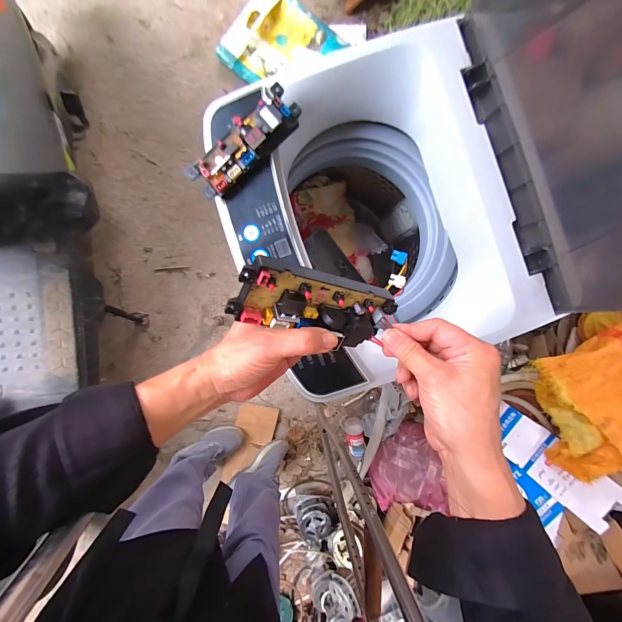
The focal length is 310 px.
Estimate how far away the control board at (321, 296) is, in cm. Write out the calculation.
Opposite edges: (242, 286), (389, 326)
Physical size ≈ 13.7 cm
Size in pixels = √((389 - 242)² + (326 - 286)²) = 152 px
Depth = focal length · physical size / size in pixels = 310 · 13.7 / 152 = 27.9 cm
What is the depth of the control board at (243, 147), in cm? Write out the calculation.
Opposite edges: (282, 87), (193, 180)
Physical size ≈ 16.4 cm
Size in pixels = √((282 - 193)² + (180 - 87)²) = 129 px
Depth = focal length · physical size / size in pixels = 310 · 16.4 / 129 = 39.4 cm
